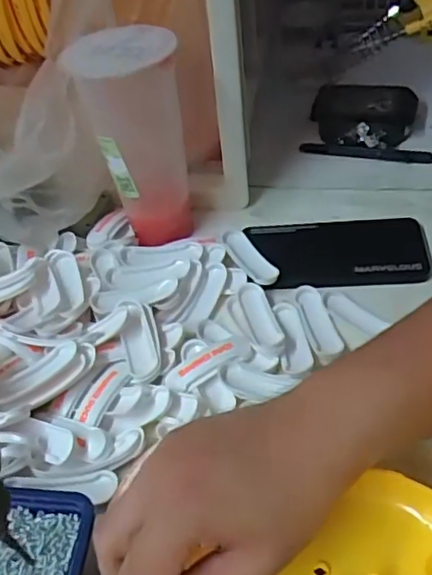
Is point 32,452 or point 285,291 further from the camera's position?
point 285,291

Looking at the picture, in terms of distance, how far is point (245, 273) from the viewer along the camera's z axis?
48.3 centimetres

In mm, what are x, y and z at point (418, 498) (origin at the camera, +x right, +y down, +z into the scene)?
(110, 115, 311)

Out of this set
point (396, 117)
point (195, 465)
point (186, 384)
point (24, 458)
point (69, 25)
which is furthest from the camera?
point (396, 117)

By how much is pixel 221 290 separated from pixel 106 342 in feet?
0.34

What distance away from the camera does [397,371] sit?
11.59 inches

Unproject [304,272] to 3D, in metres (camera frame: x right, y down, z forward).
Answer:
(0.075, -0.012, 0.487)

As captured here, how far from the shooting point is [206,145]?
59.1cm

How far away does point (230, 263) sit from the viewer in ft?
1.66

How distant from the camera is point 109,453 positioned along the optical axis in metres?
0.40

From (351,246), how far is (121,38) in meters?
0.26

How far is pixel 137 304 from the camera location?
465 mm

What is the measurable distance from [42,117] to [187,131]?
5.95 inches

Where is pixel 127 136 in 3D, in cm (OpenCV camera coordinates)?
(-7.1, -12.2, 47.0)

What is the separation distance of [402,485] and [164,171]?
0.32 m

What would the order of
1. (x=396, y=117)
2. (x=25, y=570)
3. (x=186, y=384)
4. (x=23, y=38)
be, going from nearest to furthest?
(x=25, y=570) → (x=186, y=384) → (x=396, y=117) → (x=23, y=38)

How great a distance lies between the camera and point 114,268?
0.50 meters

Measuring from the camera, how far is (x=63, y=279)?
0.49 m

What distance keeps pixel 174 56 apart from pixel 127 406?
0.26m

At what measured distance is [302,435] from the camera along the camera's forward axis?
0.922 feet

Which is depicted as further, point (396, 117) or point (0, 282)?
point (396, 117)

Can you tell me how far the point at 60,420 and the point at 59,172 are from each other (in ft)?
0.74

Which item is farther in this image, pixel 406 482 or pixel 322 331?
pixel 322 331
